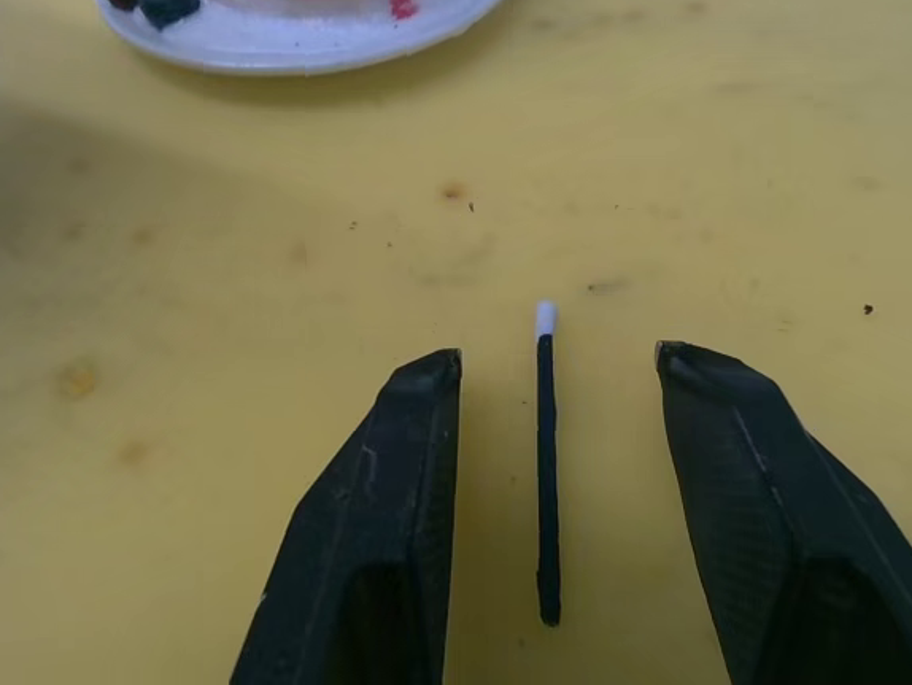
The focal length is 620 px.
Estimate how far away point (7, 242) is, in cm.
12.7
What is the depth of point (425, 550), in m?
0.063
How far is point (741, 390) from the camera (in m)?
0.079
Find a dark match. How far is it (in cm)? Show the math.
Position in the image: (544, 463)
Endpoints: (547, 301), (550, 625)
Size in pixels = sqrt((550 - 547)**2 + (625 - 301)**2) = 324 px
True size ~ 5.6 cm
Depth = focal length * true size / size in pixels = 620 * 5.6 / 324 = 10.7 cm
